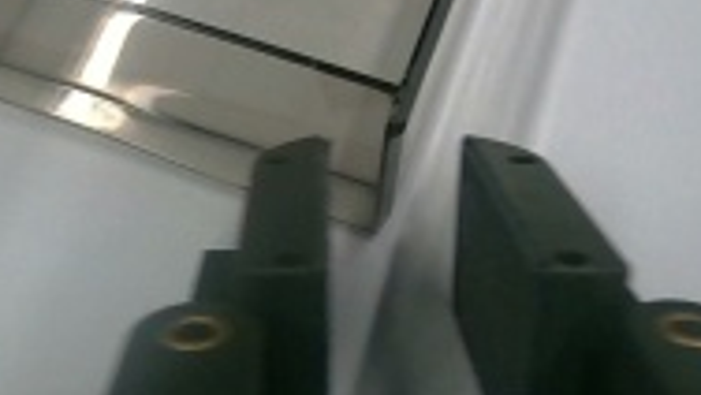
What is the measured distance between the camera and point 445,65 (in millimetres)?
127

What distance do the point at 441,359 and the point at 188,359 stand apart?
0.048 meters

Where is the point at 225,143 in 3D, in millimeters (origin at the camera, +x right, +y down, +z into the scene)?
(-19, -8, 121)

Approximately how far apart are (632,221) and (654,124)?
0.017m

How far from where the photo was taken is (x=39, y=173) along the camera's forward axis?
0.394ft

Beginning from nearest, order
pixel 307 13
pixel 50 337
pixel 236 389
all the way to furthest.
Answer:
pixel 236 389 < pixel 50 337 < pixel 307 13

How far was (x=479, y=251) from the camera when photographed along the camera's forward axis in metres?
0.090

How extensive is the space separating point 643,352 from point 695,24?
80mm

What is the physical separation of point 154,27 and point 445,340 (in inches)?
2.16

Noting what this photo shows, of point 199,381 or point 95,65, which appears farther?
point 95,65

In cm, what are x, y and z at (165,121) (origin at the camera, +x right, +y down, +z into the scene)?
(-2.8, -1.2, 12.3)

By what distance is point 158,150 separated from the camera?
0.121 meters

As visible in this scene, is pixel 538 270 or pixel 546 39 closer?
pixel 538 270

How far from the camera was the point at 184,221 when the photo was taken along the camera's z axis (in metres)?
0.116

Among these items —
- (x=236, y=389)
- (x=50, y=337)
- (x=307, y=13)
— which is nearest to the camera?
(x=236, y=389)

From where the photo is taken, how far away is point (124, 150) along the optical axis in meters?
0.121

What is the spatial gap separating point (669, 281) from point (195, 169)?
69 millimetres

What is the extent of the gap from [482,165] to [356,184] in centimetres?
3.0

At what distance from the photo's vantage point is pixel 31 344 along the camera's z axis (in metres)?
0.109

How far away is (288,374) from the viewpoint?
0.077 meters

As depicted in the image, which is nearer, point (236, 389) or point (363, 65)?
point (236, 389)

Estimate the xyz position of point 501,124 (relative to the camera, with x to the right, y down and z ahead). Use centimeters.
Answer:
(2.3, -1.1, 12.2)

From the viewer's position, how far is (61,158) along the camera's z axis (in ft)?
0.397
